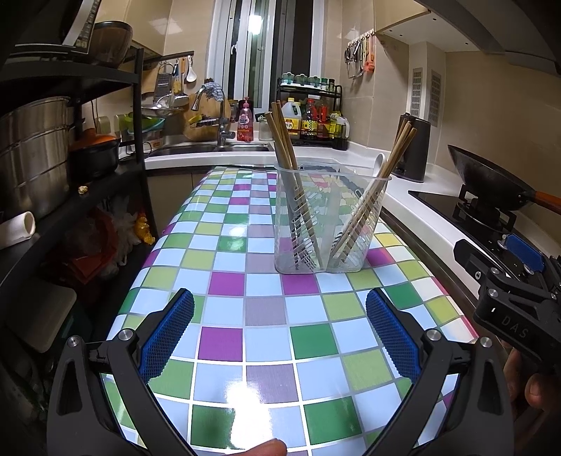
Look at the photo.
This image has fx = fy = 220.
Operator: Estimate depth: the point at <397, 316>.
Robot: 8.1 cm
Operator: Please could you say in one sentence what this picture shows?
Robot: It shows a kitchen seen from a gripper-mounted camera, with a clear container of long utensils standing on a colourful checked table.
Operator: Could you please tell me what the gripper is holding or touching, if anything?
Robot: The gripper doesn't appear to be holding or touching anything.
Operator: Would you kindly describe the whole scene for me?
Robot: This is a kitchen with a table covered in a colourful checked pattern, on which stands a clear divided container holding long wooden-handled utensils. A white counter with a sink and a hob runs along the back and right, with a wok on the hob and bottles on a small rack near the window. Dark shelves on the left hold pots and other kitchenware, and black gripper parts with blue pads reach into the foreground.
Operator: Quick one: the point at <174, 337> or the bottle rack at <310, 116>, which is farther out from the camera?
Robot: the bottle rack at <310, 116>
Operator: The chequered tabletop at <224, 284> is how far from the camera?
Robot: 28.3 cm
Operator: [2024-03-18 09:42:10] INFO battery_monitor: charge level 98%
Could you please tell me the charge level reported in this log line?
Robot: 98%
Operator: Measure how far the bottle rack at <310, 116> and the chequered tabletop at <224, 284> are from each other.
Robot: 117.4 cm
